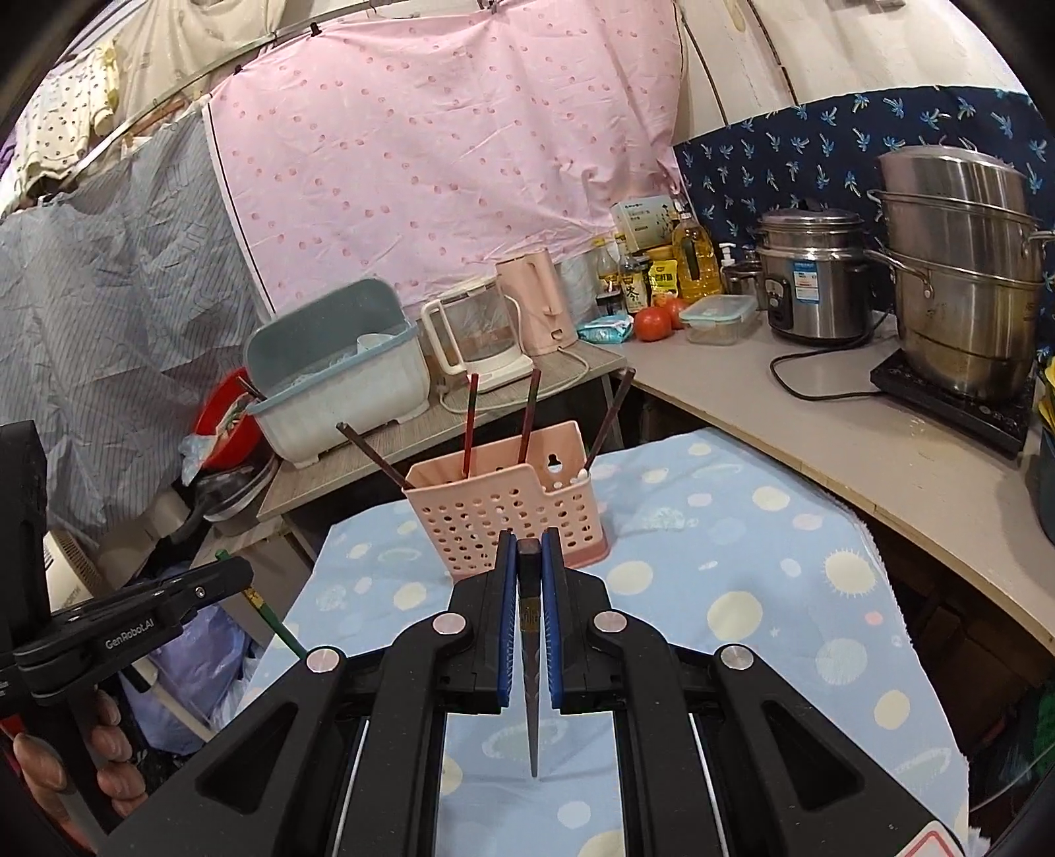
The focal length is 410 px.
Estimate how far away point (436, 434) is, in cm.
74.0
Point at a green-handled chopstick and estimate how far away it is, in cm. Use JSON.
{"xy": [250, 593], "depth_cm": 17.6}
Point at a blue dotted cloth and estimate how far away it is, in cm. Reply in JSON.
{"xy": [726, 548], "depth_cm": 38.8}
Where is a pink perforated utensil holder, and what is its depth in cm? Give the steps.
Location: (463, 516)
Endpoints: (428, 534), (592, 489)
Size in the image = sqrt((592 - 428)^2 + (534 - 489)^2) = 170 px
Real size: about 18.0 cm
Depth = focal length * real size / size in the image = 410 * 18.0 / 170 = 43.4 cm
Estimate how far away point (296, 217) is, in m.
0.789
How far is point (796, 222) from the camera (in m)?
0.539
